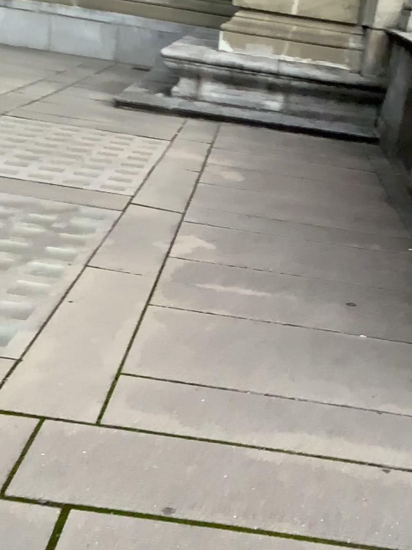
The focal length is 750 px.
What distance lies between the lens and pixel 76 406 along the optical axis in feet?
9.13

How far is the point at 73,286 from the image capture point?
3825 millimetres

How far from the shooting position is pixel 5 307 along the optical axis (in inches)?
138

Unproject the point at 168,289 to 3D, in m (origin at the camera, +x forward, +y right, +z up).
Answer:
(3.94, -0.19, -0.08)

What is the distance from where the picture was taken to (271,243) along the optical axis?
16.0 feet

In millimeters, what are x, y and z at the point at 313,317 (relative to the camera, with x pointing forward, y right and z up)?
(3825, 554, -222)

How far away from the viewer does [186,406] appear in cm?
288

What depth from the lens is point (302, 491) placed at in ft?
8.05

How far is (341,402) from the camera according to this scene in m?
3.05

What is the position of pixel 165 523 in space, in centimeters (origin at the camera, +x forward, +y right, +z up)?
(223, -12, -74)

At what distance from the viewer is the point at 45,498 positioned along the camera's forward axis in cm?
228

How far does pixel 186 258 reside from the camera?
443 centimetres
